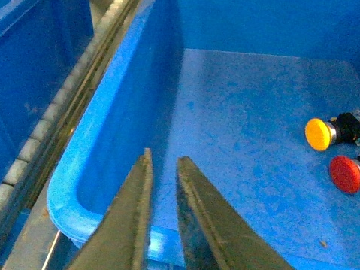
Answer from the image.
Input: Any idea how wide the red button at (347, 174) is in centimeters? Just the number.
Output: 3.1
